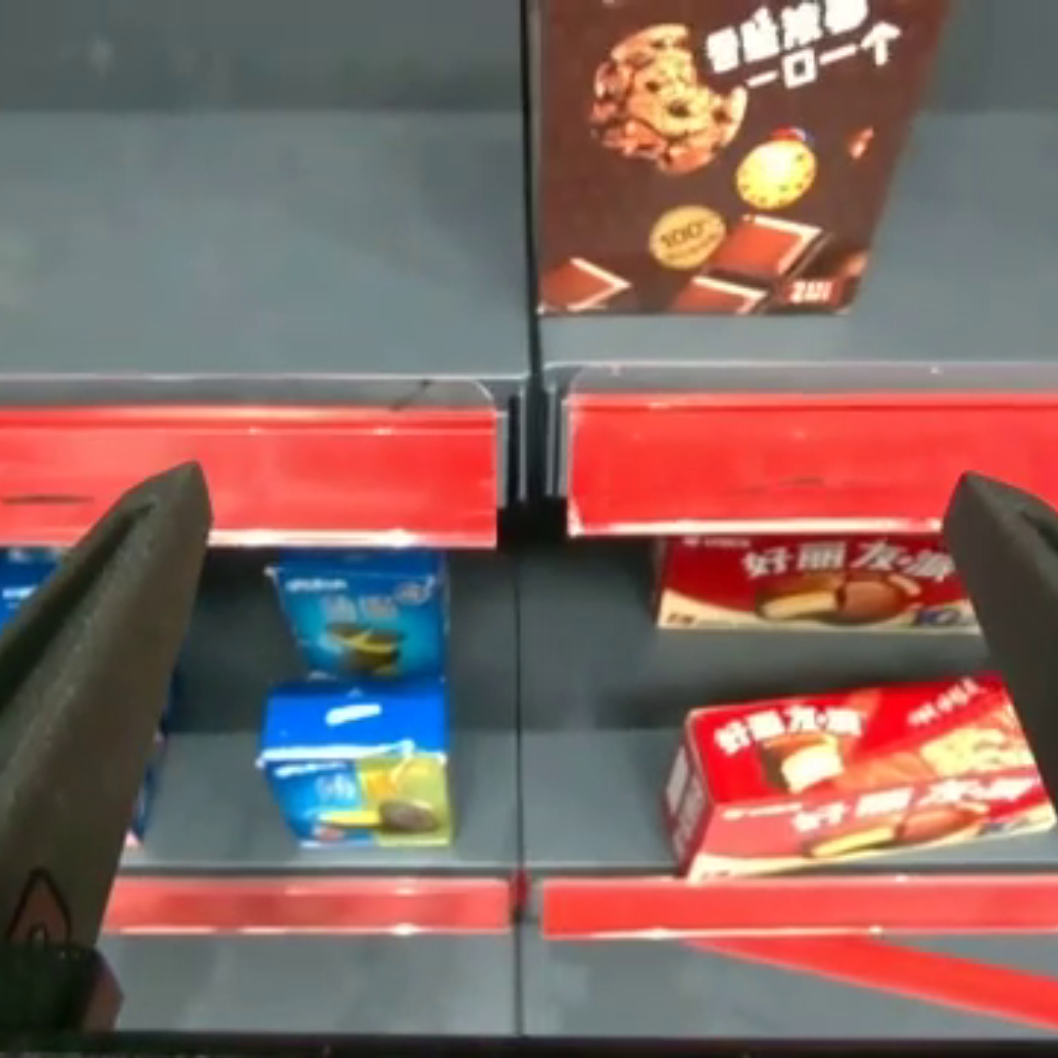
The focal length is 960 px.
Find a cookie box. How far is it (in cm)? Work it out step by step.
Pixel: (354, 739)
Opposite edges: (260, 766), (445, 762)
Size in pixels = √((445 − 260)² + (766 − 762)²) = 185 px
Actual size ≈ 10.0 cm
Distance from the camera = focal length × actual size / size in pixels = 960 × 10.0 / 185 = 51.9 cm
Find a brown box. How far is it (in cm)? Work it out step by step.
Pixel: (727, 104)
Opposite edges: (539, 157), (897, 157)
Size in pixels = 897 − 539 = 358 px
Actual size ≈ 9.6 cm
Distance from the camera = focal length × actual size / size in pixels = 960 × 9.6 / 358 = 25.7 cm
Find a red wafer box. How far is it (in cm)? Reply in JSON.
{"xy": [883, 768], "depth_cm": 54.0}
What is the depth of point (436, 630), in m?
0.65
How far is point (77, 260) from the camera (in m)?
0.31
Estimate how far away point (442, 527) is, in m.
0.30
